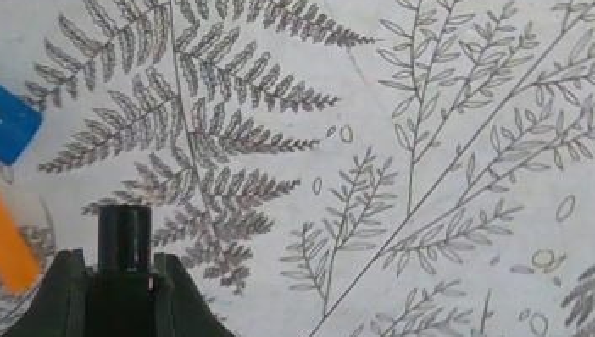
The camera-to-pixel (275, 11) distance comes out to 0.190 metres.
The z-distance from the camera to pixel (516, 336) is 0.243 metres.
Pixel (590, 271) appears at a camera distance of 0.237 metres.
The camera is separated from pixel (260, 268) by 0.220 metres.
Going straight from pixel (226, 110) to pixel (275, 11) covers 0.029 metres.
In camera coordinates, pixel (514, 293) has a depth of 0.237 metres.
